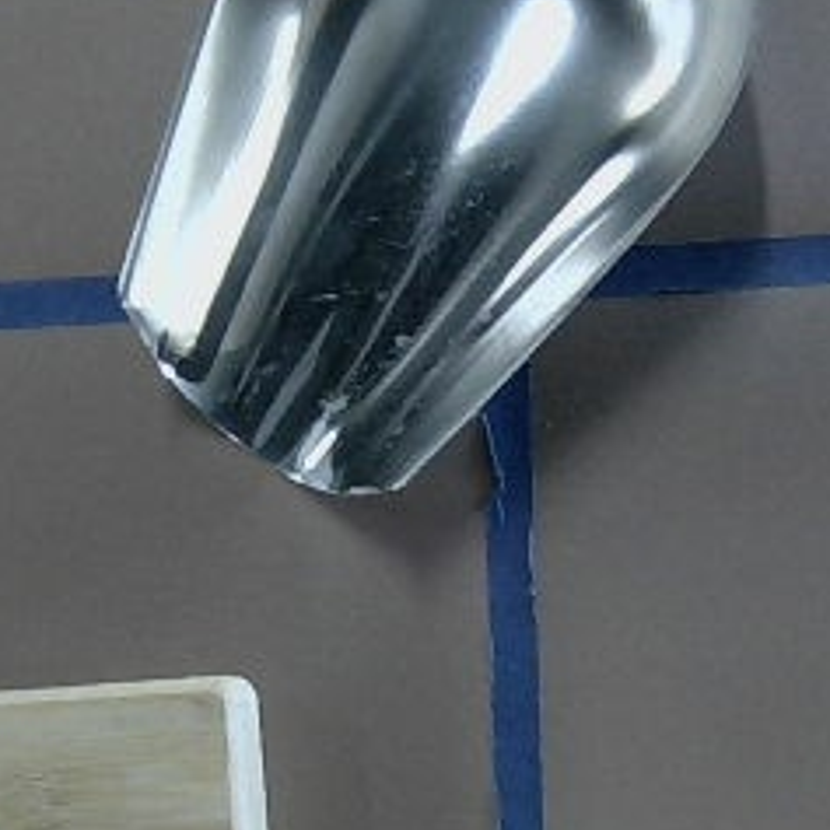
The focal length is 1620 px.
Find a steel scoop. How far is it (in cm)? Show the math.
Position in the image: (474, 43)
Opposite edges: (204, 29), (668, 198)
Size in the image = √((668 − 204)² + (198 − 29)²) = 494 px
Physical size ≈ 9.4 cm
Depth = focal length × physical size / size in the image = 1620 × 9.4 / 494 = 30.8 cm
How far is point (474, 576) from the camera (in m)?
0.336
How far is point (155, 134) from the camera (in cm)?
34.2
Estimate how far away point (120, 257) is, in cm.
34.3
